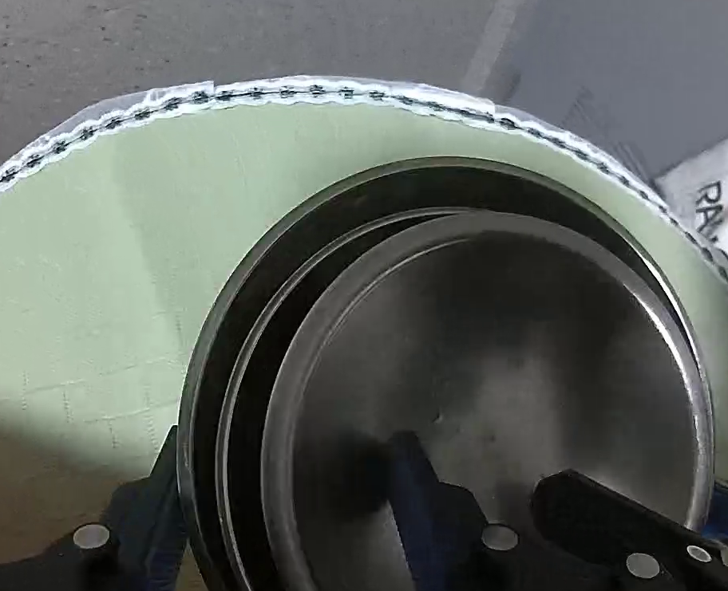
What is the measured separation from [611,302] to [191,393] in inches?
4.98

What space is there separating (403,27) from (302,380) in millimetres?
884

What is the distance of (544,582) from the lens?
6.9 cm

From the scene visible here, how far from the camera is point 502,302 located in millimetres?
138

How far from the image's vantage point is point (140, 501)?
0.086m

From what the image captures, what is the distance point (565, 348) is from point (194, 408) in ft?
0.355

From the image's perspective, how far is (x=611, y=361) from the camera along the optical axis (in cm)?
14.2

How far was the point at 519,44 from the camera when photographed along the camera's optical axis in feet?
2.954

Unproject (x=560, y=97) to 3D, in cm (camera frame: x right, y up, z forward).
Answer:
(41.3, 40.0, 88.4)

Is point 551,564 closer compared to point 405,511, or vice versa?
point 551,564

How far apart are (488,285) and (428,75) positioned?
3.177 feet

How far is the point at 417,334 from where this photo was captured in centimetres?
13.0

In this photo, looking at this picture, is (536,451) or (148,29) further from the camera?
(148,29)

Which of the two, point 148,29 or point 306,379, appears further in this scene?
point 148,29

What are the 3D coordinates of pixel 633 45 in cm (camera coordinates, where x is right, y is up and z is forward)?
(47.9, 42.5, 66.6)

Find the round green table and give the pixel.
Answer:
(11,317)

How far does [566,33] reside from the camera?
78.4cm

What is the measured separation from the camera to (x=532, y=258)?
0.452ft
